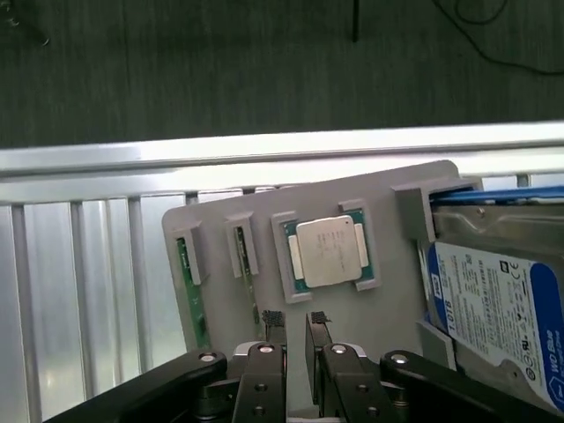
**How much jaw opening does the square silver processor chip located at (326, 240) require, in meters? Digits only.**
0.037

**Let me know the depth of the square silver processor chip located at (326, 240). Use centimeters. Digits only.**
22.4

